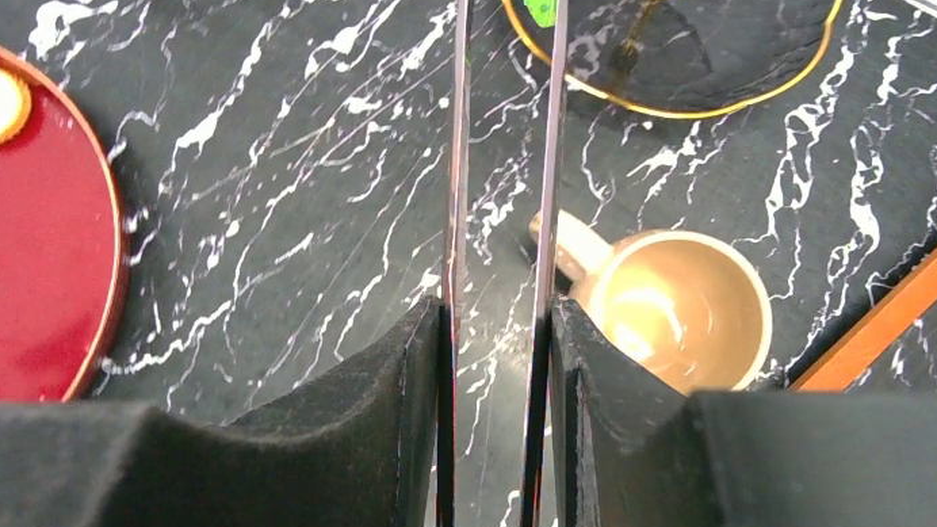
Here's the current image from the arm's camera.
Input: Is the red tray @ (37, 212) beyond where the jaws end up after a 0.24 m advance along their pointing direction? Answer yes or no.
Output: no
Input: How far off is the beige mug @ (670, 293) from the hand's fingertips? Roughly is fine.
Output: Roughly 21 cm.
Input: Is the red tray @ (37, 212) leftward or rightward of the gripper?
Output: Left, that's it.
